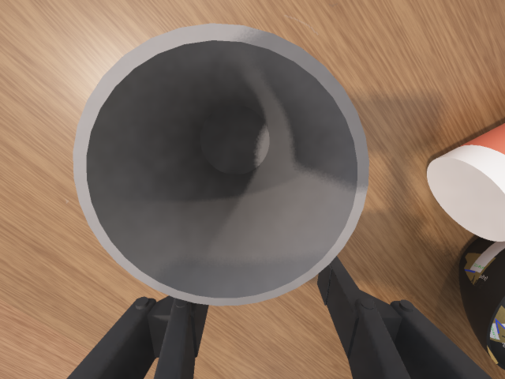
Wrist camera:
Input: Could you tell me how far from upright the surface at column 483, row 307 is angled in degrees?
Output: 11
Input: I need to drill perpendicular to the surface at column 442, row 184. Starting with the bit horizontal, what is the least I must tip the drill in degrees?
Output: 0
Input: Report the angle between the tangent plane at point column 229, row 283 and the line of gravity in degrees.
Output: 6
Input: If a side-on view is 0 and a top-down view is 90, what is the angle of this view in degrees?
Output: 70
